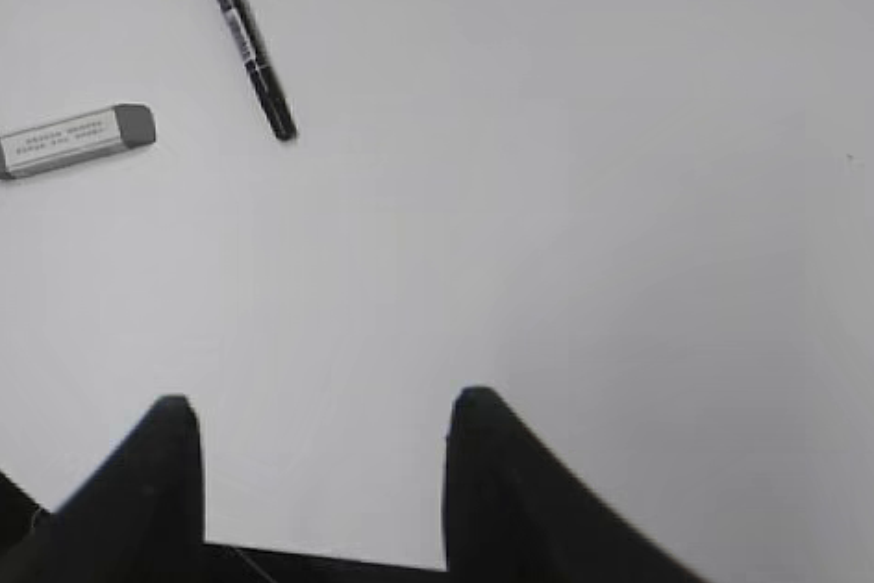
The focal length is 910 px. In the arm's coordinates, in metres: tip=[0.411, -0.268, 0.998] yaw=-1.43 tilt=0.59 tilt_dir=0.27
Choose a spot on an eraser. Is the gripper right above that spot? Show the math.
Eraser: pixel (119, 128)
Going straight down, the gripper lands at: (365, 428)
Gap right in the picture ≈ -0.088 m
Gap up in the picture ≈ 0.111 m
Picture right, in the arm's axes = (cos(yaw), sin(yaw)) = (cos(-1.43), sin(-1.43)) = (0.140, -0.990)
Picture up, in the arm's axes = (-sin(yaw), cos(yaw)) = (0.990, 0.140)
Move = gap right × picture right + gap up × picture up = -0.088 × (0.140, -0.990) + 0.111 × (0.990, 0.140) = (0.098, 0.103) m
New position = tip + move = (0.411, -0.268) + (0.098, 0.103) = (0.509, -0.165) m
Distance to move = √(0.098² + 0.103²) = 0.142 m
Lined up (within 0.02 m)? 0.142 ≥ 0.02, so no
